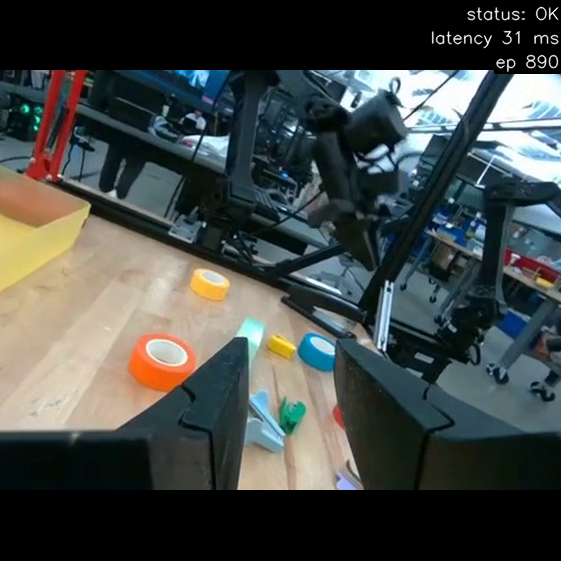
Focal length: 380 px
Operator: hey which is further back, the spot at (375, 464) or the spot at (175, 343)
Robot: The spot at (175, 343).
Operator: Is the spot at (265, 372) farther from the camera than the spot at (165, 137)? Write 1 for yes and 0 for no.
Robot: 0
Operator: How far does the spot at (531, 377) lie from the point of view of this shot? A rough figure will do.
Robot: About 3916 millimetres.
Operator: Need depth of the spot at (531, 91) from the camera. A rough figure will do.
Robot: About 4004 millimetres.
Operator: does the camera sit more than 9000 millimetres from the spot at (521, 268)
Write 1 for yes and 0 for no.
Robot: 0
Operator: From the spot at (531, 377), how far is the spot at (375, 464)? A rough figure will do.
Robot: About 4658 millimetres.
